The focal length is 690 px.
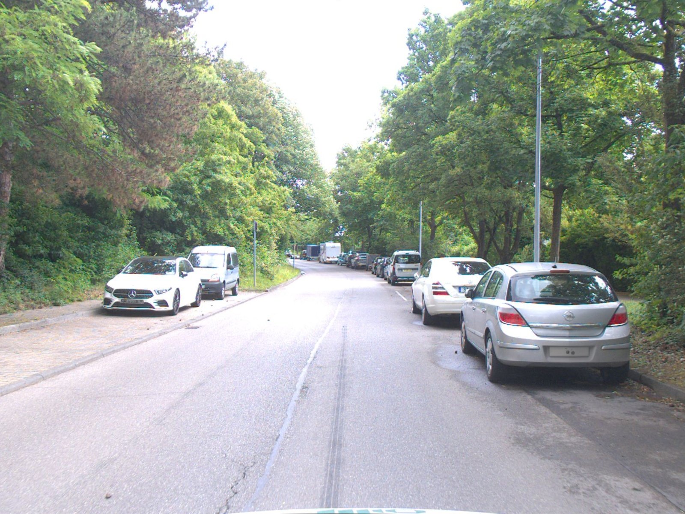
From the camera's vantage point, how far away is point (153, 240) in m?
29.1

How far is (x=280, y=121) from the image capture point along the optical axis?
60270 mm

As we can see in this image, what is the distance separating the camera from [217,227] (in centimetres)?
3070

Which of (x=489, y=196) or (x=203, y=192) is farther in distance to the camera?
(x=203, y=192)

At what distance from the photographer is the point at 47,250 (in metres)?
20.8

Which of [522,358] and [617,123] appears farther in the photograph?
[617,123]

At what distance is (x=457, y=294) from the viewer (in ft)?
49.5

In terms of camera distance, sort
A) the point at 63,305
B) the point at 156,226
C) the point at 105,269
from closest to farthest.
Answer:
the point at 63,305 < the point at 105,269 < the point at 156,226

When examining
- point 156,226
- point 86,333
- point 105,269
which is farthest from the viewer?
point 156,226

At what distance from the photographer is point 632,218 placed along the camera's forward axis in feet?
41.7

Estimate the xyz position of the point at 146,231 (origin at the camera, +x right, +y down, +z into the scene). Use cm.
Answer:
(-842, -106, 2964)

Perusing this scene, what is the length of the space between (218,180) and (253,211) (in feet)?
9.25

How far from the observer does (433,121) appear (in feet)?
96.2

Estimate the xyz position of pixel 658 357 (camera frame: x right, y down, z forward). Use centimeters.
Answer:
(426, 129, 937)

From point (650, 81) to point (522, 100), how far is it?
31.8 ft

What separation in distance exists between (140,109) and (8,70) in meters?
5.08

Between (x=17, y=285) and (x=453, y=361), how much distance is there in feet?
42.9

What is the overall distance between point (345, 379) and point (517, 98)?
1345cm

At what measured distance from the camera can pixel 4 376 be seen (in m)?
8.34

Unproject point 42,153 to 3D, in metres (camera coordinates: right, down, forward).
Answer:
(-6.41, -2.11, 14.69)

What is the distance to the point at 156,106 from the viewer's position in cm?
1718

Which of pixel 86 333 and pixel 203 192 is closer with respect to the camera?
pixel 86 333

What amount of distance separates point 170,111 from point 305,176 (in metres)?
48.4
